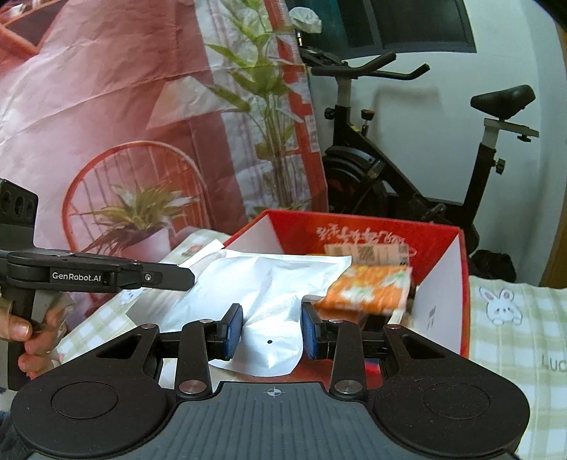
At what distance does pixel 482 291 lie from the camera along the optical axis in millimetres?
334

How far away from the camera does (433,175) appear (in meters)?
1.013

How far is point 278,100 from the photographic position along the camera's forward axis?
0.802 metres

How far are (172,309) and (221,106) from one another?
0.681 m

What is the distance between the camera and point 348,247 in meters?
0.384

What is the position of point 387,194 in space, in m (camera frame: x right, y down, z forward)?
(0.478, -0.218, 1.001)

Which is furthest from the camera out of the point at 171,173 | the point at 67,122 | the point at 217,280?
the point at 171,173

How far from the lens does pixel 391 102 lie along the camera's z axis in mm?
999

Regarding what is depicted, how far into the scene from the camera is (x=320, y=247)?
41.2 cm

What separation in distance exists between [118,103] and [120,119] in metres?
0.043

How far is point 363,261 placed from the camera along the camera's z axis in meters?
0.378

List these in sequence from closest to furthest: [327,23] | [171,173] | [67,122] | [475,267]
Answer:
[67,122], [171,173], [475,267], [327,23]

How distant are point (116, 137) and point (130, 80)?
155 mm

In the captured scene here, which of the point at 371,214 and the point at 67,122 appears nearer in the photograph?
the point at 67,122

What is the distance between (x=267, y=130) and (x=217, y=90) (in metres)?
0.222

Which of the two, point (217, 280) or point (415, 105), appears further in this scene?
point (415, 105)

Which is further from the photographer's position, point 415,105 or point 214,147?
point 415,105

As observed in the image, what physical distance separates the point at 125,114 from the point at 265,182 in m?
0.502

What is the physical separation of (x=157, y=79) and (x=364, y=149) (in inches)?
31.24

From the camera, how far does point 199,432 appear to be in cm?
4.1

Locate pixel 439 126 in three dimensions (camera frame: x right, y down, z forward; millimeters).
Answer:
(728, -526, 885)

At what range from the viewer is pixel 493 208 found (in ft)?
2.801

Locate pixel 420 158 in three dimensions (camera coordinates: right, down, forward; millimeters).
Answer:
(685, -411, 1026)
